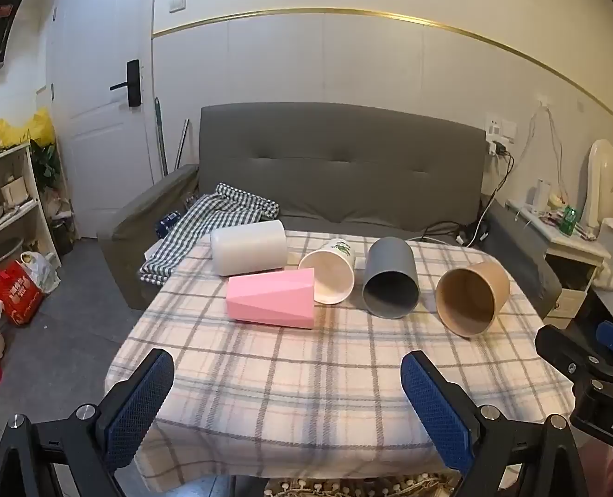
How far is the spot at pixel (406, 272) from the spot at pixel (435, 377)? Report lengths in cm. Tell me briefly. Straight-line distance, the spot at pixel (406, 272) to the spot at pixel (435, 377): 23.6 cm.
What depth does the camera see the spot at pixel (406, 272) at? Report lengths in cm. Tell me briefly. The camera is separated from the spot at pixel (406, 272) by 31.0 cm.
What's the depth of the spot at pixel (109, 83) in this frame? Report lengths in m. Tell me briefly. The spot at pixel (109, 83) lies at roughly 1.046 m from the camera.
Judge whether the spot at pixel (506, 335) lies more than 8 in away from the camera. yes
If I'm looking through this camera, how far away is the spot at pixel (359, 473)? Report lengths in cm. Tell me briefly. The depth of the spot at pixel (359, 473) is 20.2 cm.
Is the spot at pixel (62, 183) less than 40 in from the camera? no
